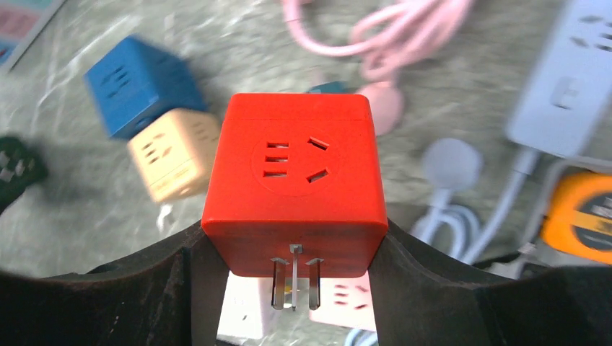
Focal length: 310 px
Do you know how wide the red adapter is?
5.7 centimeters.

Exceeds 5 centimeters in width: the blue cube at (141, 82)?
Yes.

